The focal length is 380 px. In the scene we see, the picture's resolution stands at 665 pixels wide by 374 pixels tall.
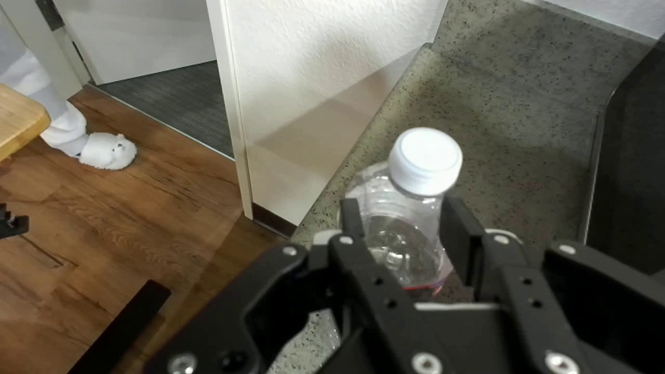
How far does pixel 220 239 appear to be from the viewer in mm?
1264

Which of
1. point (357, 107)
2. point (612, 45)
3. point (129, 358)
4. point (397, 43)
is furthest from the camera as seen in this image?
point (129, 358)

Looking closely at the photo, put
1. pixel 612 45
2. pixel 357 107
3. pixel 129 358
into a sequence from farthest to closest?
pixel 129 358
pixel 357 107
pixel 612 45

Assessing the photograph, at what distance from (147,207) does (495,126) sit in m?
1.197

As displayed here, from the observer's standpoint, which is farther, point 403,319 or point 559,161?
point 559,161

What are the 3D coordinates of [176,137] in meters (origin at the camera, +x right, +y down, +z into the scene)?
(-0.615, -0.195, 1.478)

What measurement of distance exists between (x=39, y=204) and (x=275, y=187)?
835mm

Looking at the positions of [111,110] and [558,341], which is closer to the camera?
[558,341]

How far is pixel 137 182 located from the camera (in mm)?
1356

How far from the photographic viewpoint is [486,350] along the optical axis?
0.083 metres

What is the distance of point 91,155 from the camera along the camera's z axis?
132.4 centimetres

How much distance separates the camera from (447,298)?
334 mm

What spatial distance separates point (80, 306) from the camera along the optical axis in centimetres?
109.6

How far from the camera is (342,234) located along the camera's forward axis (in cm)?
13.0

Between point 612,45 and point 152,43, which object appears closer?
point 612,45

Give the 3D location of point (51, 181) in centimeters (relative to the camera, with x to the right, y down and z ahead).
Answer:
(-98.9, -2.1, 133.1)

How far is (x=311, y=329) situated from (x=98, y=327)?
103.1 cm

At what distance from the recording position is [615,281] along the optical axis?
104 mm

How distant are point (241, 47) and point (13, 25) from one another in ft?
3.434

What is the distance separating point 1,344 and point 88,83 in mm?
1046

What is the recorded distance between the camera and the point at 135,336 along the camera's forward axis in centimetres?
104.5

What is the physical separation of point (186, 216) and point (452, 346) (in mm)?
1326

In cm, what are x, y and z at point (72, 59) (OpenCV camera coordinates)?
(-102.8, -50.3, 149.6)
